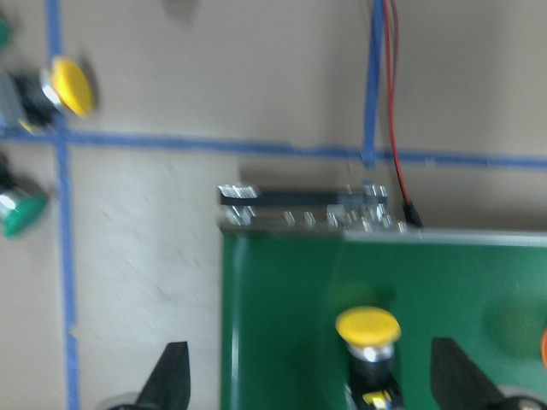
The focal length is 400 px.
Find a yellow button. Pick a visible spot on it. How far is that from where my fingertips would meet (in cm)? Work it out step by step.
Where the fingertips would meet: at (306, 348), depth ≈ 16.0 cm
Yellow button: at (365, 326), depth ≈ 26.7 cm
Ahead = object depth - fingertip depth = 26.7 - 16.0 = 10.7 cm
Right of the fingertips ≈ 4.8 cm
Down from the fingertips ≈ 2.4 cm
Total distance = √(ahead² + right² + down²) = √(10.7² + 4.8² + 2.4²) = 12.0 cm
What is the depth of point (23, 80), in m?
0.272
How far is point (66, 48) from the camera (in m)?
0.292
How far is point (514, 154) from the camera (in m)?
0.336
